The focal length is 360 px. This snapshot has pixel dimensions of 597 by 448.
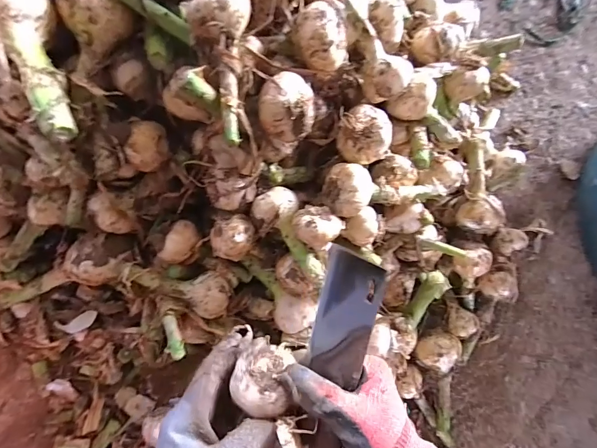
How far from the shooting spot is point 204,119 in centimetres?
34.3

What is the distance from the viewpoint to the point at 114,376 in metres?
0.453

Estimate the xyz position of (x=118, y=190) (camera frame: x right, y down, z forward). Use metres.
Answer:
(-0.189, -0.035, 0.384)

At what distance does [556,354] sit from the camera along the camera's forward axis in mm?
514

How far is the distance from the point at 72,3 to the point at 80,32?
20 millimetres

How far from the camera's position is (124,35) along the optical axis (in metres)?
0.320

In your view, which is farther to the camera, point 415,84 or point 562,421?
point 562,421

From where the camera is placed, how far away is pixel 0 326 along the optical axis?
1.504 ft

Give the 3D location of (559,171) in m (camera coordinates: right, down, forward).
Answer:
(0.414, -0.083, 0.551)

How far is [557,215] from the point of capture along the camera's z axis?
552 millimetres

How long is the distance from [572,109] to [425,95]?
1.214ft

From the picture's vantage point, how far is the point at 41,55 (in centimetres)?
28.9

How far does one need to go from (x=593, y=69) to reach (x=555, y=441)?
59.8cm

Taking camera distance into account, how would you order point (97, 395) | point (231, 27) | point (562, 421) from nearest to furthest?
point (231, 27) → point (97, 395) → point (562, 421)

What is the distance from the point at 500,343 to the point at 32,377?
638 mm

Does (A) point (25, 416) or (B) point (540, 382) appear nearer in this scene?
(A) point (25, 416)

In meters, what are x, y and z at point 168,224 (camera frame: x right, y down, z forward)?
(-0.141, 0.002, 0.396)

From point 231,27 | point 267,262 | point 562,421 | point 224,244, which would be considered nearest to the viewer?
point 231,27

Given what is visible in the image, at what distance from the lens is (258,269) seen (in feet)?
1.335

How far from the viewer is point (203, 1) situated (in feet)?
0.907

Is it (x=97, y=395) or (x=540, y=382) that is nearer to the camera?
(x=97, y=395)

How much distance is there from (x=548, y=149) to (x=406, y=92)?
33.5 cm

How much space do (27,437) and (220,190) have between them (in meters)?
0.414
